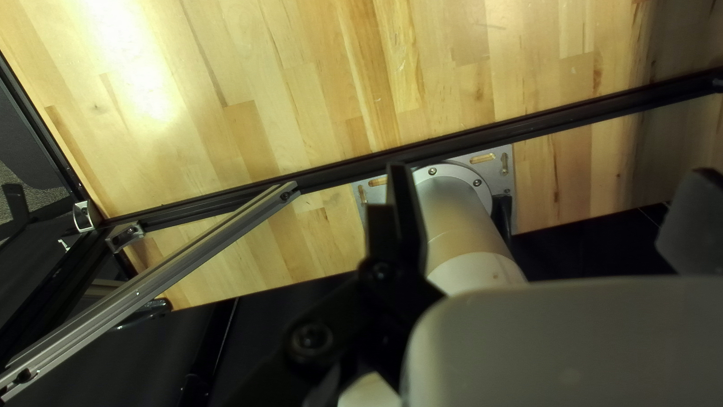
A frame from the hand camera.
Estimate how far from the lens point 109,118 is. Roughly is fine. About 47 cm
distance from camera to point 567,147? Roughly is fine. About 52 cm
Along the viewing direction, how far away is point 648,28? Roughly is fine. About 46 cm
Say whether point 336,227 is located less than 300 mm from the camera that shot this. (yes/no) No
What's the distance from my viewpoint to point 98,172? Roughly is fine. About 50 cm
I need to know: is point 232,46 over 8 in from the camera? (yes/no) Yes
